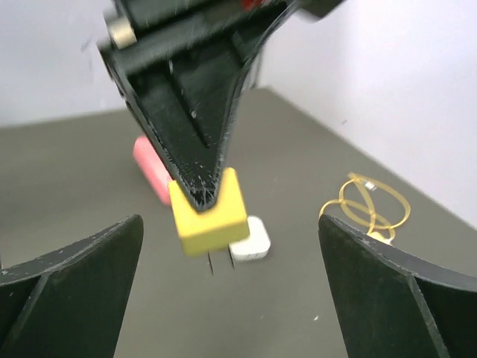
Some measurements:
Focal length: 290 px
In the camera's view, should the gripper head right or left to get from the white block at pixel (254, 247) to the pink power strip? left
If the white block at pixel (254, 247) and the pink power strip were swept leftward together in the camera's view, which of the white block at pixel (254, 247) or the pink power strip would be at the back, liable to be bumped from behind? the white block
